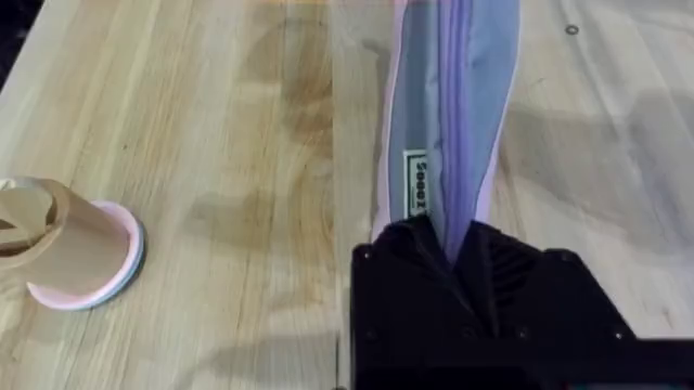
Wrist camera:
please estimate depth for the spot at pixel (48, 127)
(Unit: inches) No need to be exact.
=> About 14 inches.
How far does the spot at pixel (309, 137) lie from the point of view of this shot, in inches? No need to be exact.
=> About 13 inches.
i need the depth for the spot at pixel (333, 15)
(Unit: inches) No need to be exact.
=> About 16 inches.
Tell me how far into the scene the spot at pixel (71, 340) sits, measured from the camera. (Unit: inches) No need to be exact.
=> About 10 inches.
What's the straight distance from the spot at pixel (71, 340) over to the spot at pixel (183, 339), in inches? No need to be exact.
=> About 3 inches.
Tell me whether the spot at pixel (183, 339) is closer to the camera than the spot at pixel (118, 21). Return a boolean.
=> True
